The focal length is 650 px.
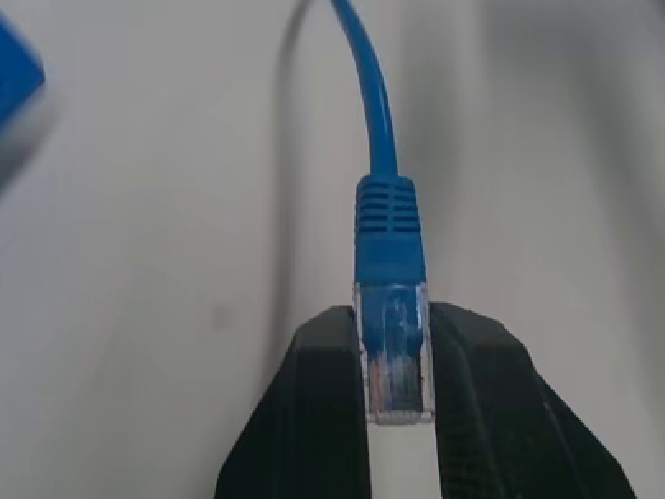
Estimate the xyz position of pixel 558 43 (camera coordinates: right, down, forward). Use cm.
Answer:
(8.8, -8.0, 25.2)

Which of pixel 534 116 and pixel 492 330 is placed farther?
pixel 534 116

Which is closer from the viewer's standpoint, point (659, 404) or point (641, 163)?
point (659, 404)

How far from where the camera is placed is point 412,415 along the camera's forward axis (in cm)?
9.0

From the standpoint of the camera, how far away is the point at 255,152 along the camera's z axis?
0.634ft

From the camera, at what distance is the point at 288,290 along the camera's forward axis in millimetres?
166

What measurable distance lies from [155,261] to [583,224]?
0.406ft

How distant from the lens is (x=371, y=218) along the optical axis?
0.104 metres

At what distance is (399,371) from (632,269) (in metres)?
0.122

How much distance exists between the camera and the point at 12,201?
170 mm

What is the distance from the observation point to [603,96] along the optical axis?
235 mm

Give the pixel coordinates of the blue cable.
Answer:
(381, 224)

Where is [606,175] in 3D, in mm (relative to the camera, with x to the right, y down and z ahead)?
(89, -24, 209)

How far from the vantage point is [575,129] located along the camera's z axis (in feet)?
0.727

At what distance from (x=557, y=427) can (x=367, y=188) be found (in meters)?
0.053

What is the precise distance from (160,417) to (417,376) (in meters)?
0.072

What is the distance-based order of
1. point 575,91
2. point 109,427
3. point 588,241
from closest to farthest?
point 109,427, point 588,241, point 575,91

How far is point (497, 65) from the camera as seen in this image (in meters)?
0.237
